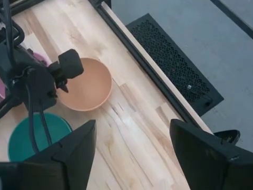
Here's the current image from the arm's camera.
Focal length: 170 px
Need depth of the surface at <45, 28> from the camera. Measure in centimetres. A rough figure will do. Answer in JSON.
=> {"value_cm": 57}
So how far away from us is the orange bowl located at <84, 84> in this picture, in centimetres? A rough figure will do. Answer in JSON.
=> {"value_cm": 51}
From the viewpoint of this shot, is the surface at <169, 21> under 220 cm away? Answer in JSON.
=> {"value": true}
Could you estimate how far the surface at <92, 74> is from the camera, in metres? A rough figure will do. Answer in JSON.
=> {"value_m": 0.49}
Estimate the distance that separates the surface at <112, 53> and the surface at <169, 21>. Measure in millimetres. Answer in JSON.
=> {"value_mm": 1372}
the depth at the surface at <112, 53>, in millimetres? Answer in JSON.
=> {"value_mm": 554}
